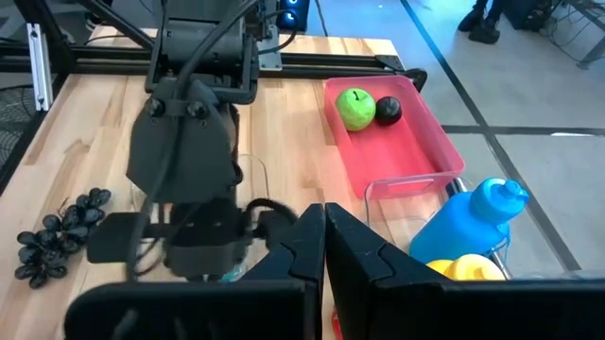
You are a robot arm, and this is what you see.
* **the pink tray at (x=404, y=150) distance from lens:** 606 millimeters.
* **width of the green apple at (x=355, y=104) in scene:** 72 millimeters.
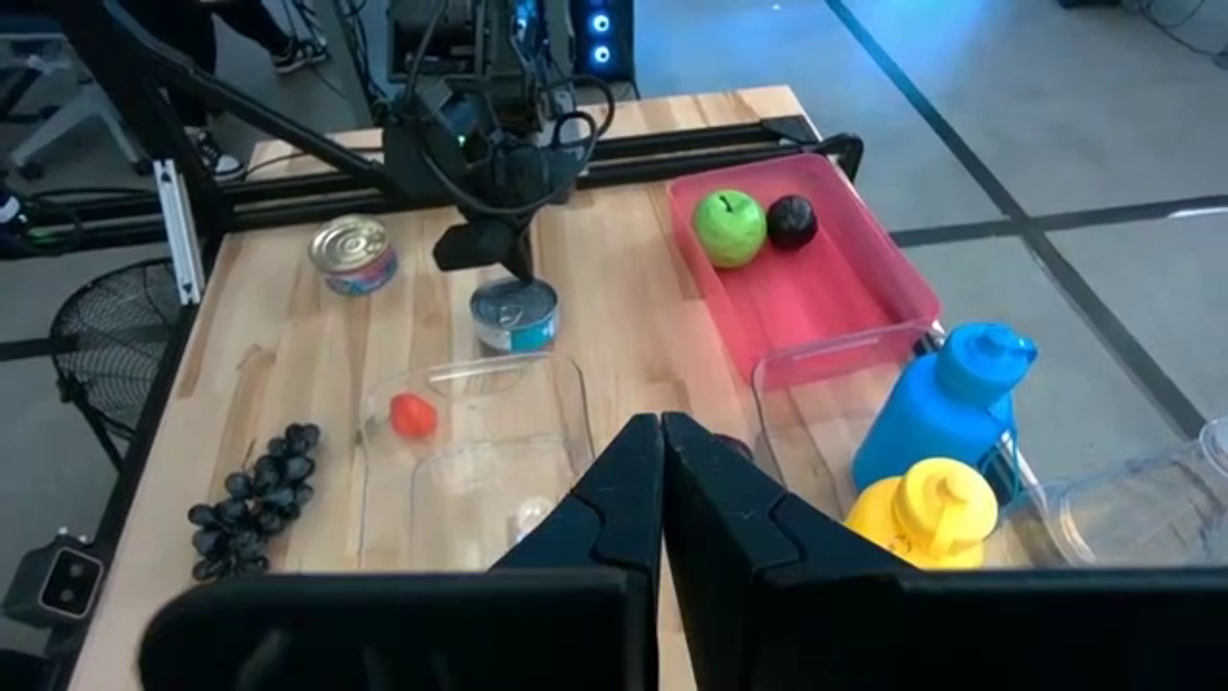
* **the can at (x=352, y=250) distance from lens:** 656 millimeters.
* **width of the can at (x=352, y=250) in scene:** 74 millimeters.
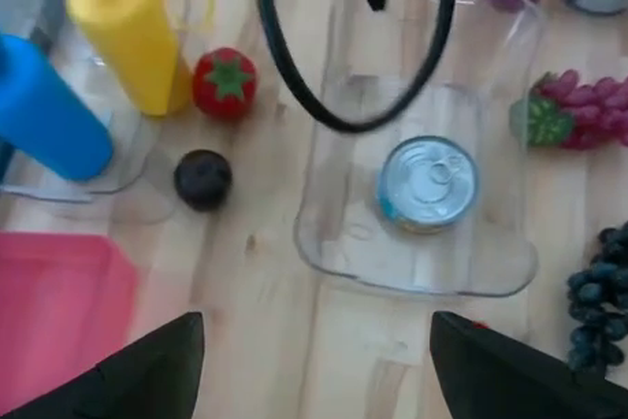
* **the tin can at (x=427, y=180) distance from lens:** 398 millimeters.
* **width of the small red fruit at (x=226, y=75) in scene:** 61 millimeters.
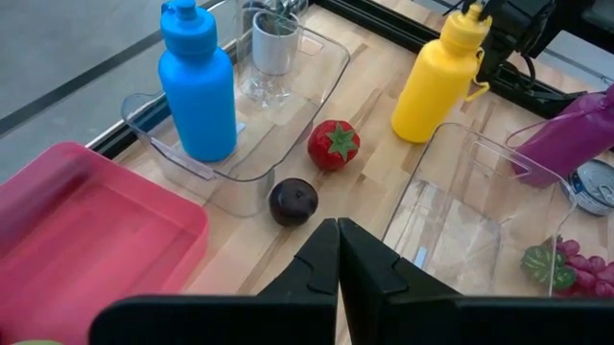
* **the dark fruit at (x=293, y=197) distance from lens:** 348 millimeters.
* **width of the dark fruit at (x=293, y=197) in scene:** 56 millimeters.
